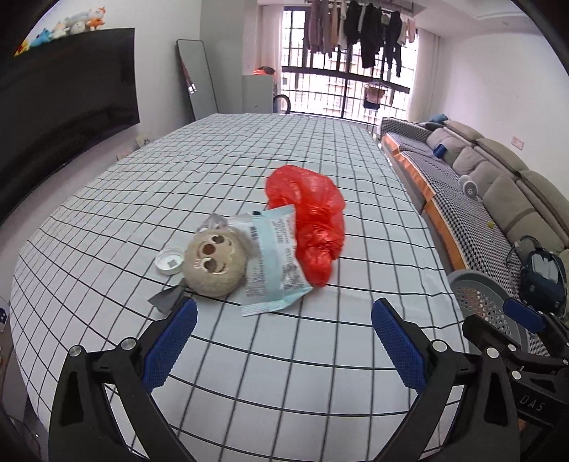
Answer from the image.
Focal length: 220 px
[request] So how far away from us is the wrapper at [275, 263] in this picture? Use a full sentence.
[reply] The wrapper at [275, 263] has a depth from the camera of 8.0 inches.
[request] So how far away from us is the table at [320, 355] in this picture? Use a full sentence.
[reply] The table at [320, 355] has a depth from the camera of 7.0 inches.
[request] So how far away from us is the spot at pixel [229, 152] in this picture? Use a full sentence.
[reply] The spot at pixel [229, 152] has a depth from the camera of 20.8 inches.
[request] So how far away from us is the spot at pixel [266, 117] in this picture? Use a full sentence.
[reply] The spot at pixel [266, 117] has a depth from the camera of 36.0 inches.
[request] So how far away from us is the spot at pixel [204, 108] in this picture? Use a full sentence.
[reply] The spot at pixel [204, 108] has a depth from the camera of 73.7 inches.
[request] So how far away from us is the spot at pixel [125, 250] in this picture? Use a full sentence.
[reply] The spot at pixel [125, 250] has a depth from the camera of 10.1 inches.
